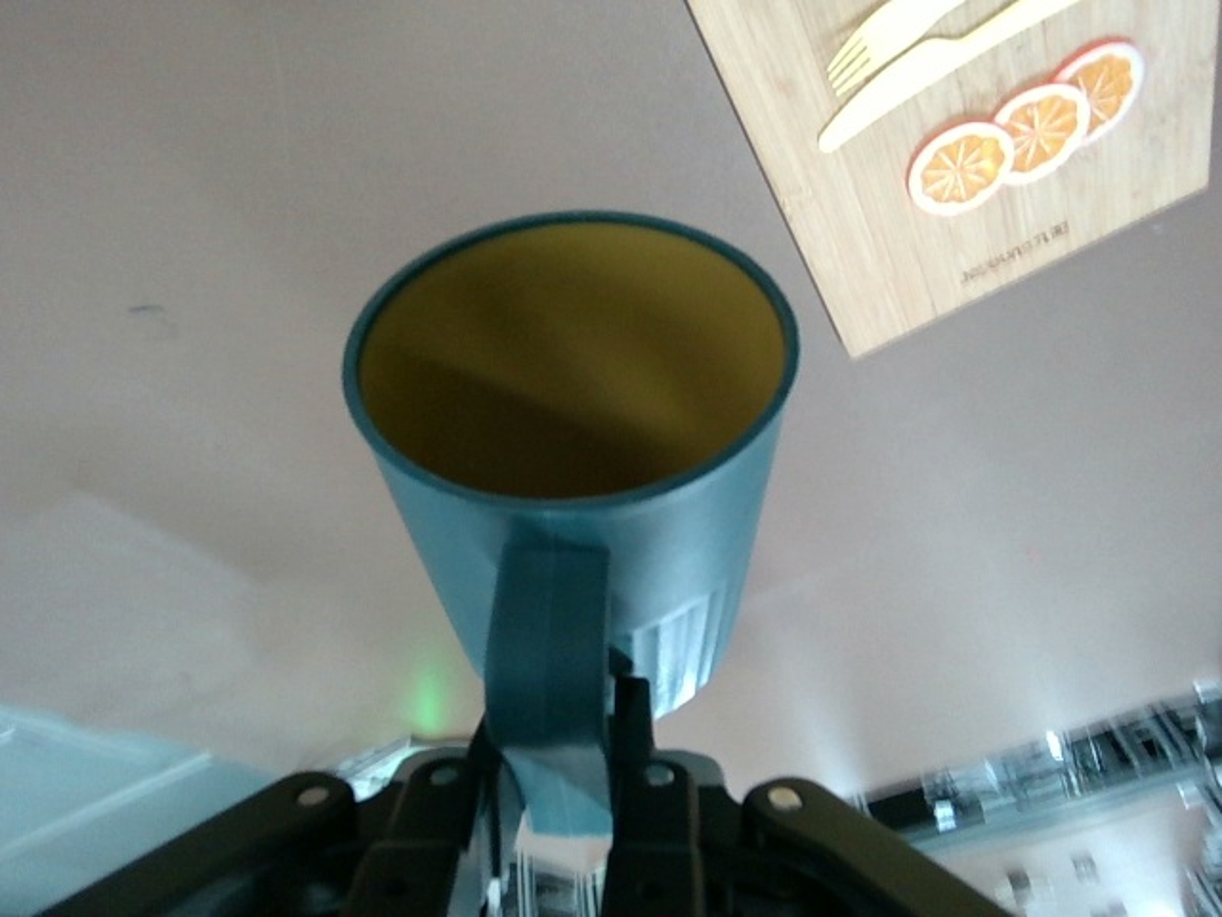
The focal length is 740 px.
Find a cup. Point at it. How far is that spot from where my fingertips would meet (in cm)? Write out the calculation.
Where the fingertips would meet: pixel (570, 746), depth ≈ 16.4 cm
Cup: pixel (569, 381), depth ≈ 16.9 cm
Ahead = object depth − fingertip depth = 16.9 − 16.4 = 0.5 cm
Right of the fingertips ≈ 0.0 cm
Down from the fingertips ≈ -8.2 cm
Total distance = √(ahead² + right² + down²) = √(0.5² + 0.0² + (-8.2)²) = 8.2 cm
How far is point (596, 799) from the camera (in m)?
0.125
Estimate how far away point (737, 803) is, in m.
0.118
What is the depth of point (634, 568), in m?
0.118
